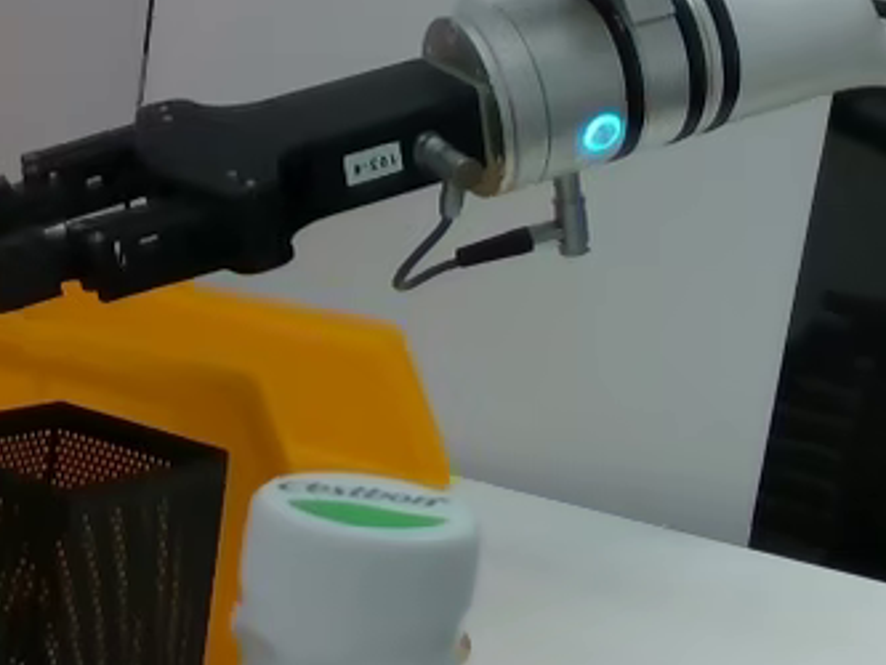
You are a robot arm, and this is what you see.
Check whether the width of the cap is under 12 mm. No
